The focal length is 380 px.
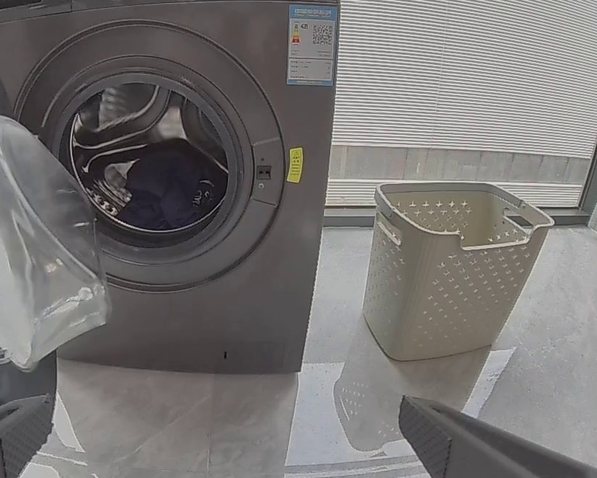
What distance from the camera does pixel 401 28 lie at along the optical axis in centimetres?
117.3

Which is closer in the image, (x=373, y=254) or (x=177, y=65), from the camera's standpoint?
(x=177, y=65)

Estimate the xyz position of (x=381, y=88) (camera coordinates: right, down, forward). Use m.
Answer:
(0.304, -0.523, 1.274)

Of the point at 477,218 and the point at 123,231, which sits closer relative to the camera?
the point at 123,231

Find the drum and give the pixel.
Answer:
(102, 121)

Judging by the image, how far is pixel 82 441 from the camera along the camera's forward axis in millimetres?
580

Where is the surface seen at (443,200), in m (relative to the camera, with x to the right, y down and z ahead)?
(0.377, -0.094, 0.961)

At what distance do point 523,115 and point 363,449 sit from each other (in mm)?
1419

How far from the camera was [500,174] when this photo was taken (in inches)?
61.53

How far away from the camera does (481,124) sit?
4.652ft

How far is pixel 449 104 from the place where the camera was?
53.22 inches

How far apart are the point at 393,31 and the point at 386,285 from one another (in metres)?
0.872

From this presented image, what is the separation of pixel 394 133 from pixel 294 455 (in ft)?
3.705

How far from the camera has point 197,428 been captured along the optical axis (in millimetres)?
660

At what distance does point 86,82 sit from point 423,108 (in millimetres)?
1203

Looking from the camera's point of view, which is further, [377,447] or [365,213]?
[365,213]

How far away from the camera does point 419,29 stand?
1184 millimetres

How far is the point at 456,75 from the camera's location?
1.295 m
